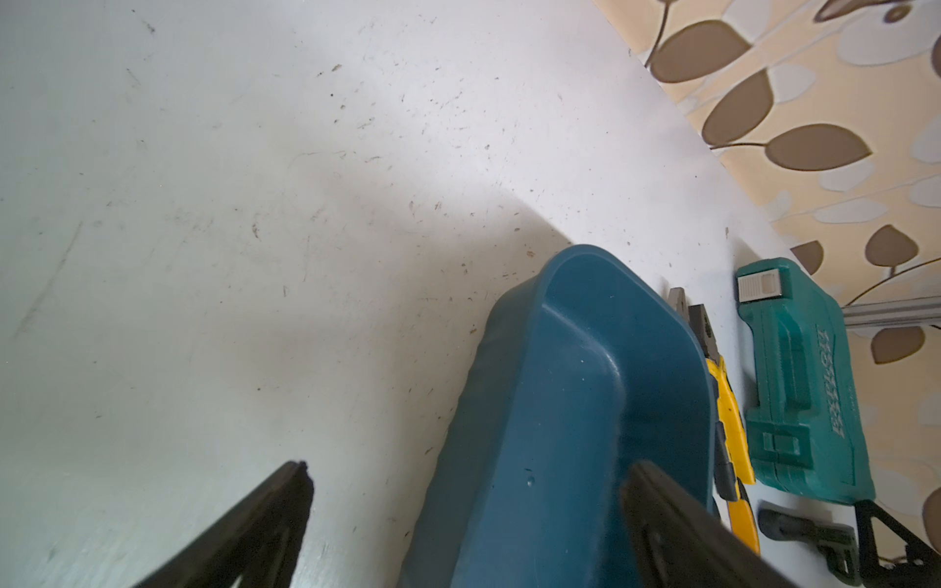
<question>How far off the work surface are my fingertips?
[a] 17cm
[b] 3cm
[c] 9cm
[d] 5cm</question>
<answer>c</answer>
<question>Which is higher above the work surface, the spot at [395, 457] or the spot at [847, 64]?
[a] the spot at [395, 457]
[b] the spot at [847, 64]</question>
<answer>b</answer>
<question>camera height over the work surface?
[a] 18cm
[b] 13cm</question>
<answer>a</answer>
